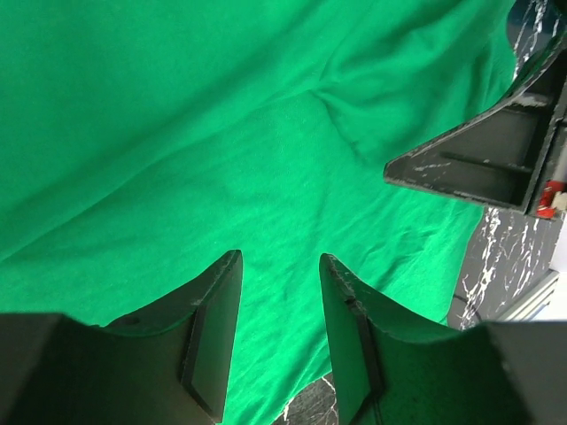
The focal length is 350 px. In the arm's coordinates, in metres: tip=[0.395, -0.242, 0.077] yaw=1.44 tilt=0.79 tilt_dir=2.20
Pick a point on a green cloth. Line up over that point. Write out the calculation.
Green cloth: at (178, 133)
Spot straight below the gripper: (218, 218)
Error right in the image ~ -0.022 m
Error up in the image ~ 0.050 m
Image right, in the arm's axes = (cos(yaw), sin(yaw)) = (cos(1.44), sin(1.44)) = (0.130, 0.991)
Image up, in the arm's axes = (-sin(yaw), cos(yaw)) = (-0.991, 0.130)
Move = error right * image right + error up * image up = -0.022 * (0.130, 0.991) + 0.050 * (-0.991, 0.130) = (-0.052, -0.015) m
Target = tip + move = (0.395, -0.242) + (-0.052, -0.015) = (0.343, -0.257) m
Length of the move = sqrt((-0.052)**2 + (-0.015)**2) = 0.054 m
Lined up before the move (within 0.02 m)? 0.054 >= 0.02, so no
